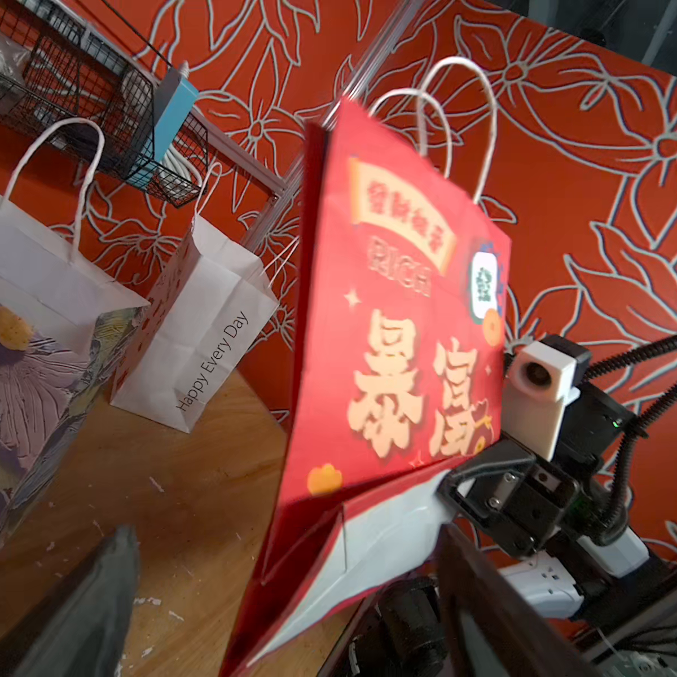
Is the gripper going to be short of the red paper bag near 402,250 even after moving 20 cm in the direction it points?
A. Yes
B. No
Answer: B.
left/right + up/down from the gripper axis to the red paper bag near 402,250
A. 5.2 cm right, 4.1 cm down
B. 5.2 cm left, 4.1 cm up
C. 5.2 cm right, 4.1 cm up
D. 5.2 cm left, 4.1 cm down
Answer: C.
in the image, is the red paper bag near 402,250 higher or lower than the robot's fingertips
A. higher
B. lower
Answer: A.
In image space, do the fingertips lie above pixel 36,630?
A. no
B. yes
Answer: B.
